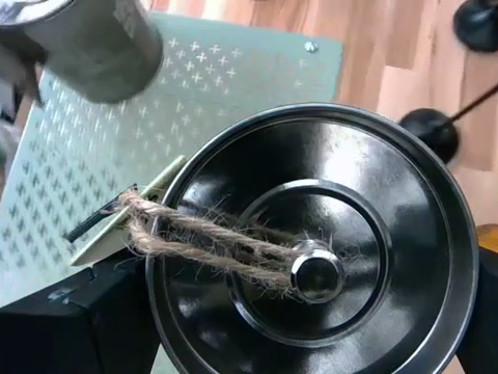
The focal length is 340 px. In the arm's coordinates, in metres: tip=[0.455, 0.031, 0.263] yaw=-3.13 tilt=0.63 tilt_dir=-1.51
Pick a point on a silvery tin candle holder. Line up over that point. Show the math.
Silvery tin candle holder: at (310, 249)
Spot straight below the gripper: (301, 248)
Error right in the image ~ 0.001 m
Error up in the image ~ -0.003 m
Image right, in the arm's axes = (cos(yaw), sin(yaw)) = (cos(-3.13), sin(-3.13)) = (-1.000, -0.012)
Image up, in the arm's axes = (-sin(yaw), cos(yaw)) = (0.012, -1.000)
Move = error right * image right + error up * image up = 0.001 * (-1.000, -0.012) + (-0.003) * (0.012, -1.000) = (-0.001, 0.003) m
Target = tip + move = (0.455, 0.031) + (-0.001, 0.003) = (0.454, 0.034) m
Distance to move = sqrt((-0.001)**2 + 0.003**2) = 0.003 m
Lined up to begin with (within 0.02 m)? 0.003 < 0.02, so yes
